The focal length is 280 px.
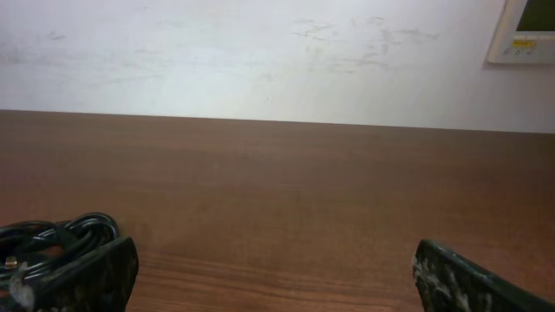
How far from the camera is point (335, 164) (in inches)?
18.85

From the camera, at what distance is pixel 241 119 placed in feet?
2.11

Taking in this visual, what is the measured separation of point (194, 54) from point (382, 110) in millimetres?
414

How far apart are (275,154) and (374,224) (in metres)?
0.22

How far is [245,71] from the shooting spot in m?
0.59

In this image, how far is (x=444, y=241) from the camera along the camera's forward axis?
32.9 centimetres

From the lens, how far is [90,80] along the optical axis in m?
0.64

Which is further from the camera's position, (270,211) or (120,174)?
(120,174)

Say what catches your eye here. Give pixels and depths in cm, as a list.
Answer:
- wall panel (526, 31): 49.3 cm

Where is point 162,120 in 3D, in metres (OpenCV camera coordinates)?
(-0.257, -0.080, 0.642)

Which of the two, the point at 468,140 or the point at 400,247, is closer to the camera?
the point at 400,247

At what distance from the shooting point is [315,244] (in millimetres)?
324

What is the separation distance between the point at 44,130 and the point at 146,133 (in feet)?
0.74

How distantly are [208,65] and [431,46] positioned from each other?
44.2 cm

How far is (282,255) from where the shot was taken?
31.1 centimetres

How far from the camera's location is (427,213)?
1.219 feet

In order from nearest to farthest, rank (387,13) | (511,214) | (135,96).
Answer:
(511,214) → (387,13) → (135,96)

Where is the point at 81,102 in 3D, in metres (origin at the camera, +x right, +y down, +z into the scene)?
(-0.461, -0.125, 0.666)
